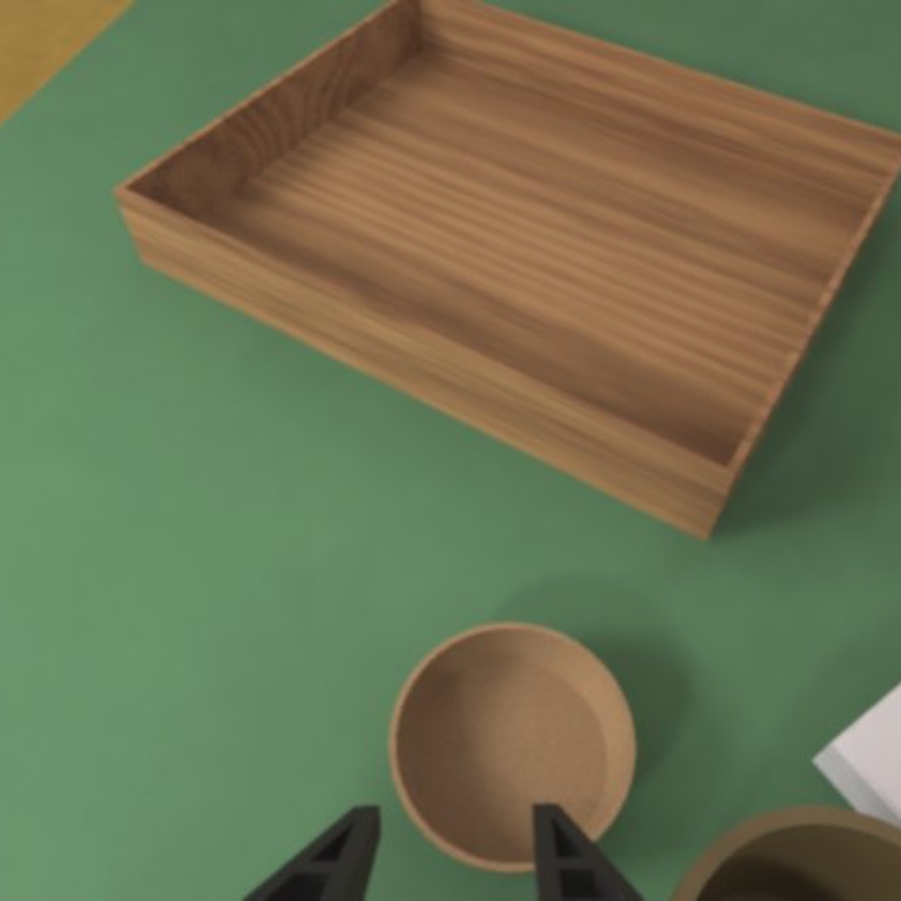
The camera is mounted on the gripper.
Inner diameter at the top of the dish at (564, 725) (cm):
5.5 cm
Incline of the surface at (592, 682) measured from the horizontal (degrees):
78 deg
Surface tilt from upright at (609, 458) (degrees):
0 deg
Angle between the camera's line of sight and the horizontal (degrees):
53 deg
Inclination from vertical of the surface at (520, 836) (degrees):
90 deg
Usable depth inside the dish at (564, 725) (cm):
1.5 cm
